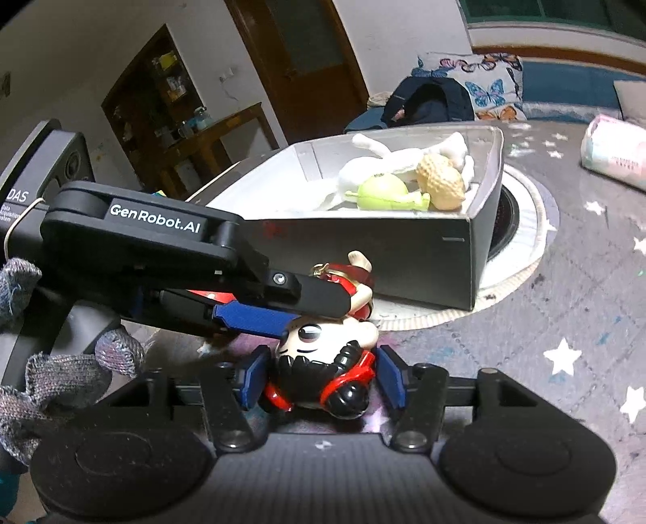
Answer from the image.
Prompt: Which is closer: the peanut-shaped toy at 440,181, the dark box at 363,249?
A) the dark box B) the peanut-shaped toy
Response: A) the dark box

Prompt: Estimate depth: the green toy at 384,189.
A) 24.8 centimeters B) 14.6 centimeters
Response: A) 24.8 centimeters

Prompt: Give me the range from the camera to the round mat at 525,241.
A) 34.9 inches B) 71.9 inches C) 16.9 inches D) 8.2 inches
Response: D) 8.2 inches

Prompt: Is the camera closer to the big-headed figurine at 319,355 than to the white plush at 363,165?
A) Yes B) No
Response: A) Yes

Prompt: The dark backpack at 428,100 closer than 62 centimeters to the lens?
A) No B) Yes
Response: A) No

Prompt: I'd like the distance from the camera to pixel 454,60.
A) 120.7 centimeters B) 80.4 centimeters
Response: A) 120.7 centimeters

